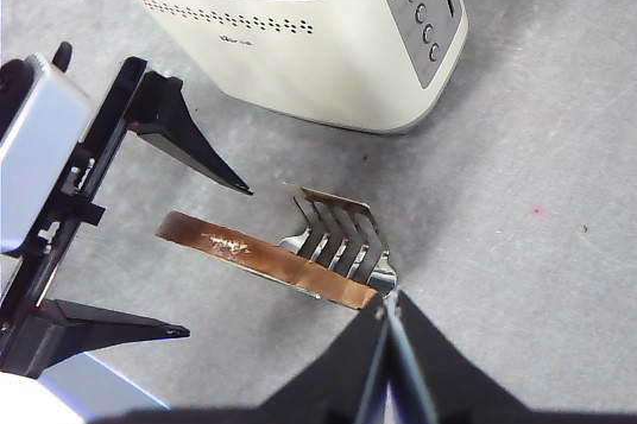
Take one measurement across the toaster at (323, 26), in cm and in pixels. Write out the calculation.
Actual span: about 25.2 cm
Edge pixels: (162, 26), (467, 26)
Span in pixels = 467 - 162 = 305 px
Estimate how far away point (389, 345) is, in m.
0.109
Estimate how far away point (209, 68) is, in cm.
48.2
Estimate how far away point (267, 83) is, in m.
0.454
